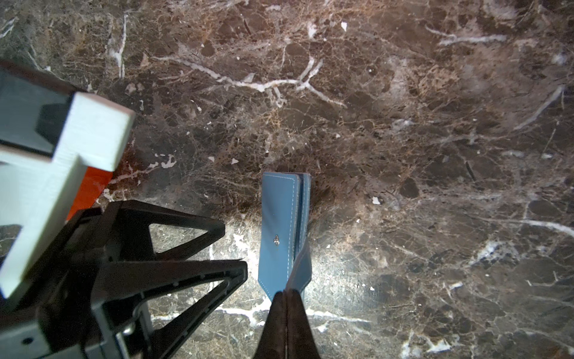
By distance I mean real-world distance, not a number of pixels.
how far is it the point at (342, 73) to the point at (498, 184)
16.1 cm
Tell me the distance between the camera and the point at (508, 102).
16.5 cm
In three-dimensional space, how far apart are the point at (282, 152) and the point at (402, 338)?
20.3 cm
